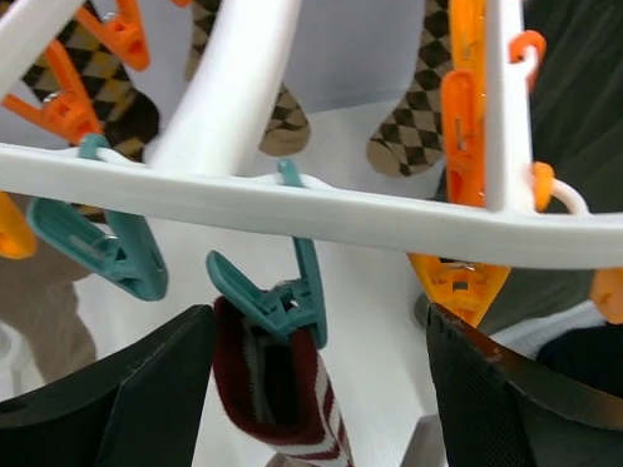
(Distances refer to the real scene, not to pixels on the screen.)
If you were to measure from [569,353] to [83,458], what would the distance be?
598 millimetres

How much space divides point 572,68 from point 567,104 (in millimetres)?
31

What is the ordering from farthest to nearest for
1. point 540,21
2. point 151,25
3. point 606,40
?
point 151,25 → point 540,21 → point 606,40

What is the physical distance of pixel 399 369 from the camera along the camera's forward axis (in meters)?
0.59

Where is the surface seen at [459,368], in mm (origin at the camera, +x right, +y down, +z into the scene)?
(34, 31, 110)

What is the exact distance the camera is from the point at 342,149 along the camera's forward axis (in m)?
0.75

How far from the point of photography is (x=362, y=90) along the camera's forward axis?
31.52 inches

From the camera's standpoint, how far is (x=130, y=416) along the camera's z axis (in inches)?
3.35

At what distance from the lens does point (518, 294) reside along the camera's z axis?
43.8 centimetres

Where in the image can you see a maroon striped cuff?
[282,391]

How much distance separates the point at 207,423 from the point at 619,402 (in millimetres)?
515

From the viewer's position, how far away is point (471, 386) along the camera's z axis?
0.10 meters

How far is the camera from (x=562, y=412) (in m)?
0.07

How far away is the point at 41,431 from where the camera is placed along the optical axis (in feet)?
0.20

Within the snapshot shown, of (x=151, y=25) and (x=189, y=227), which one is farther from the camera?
(x=189, y=227)

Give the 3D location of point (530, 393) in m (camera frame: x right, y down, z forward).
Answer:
(0.037, 0.027, 0.080)

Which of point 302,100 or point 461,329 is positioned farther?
point 302,100

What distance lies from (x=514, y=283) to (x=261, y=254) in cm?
32.3

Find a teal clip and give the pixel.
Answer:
(275, 297)
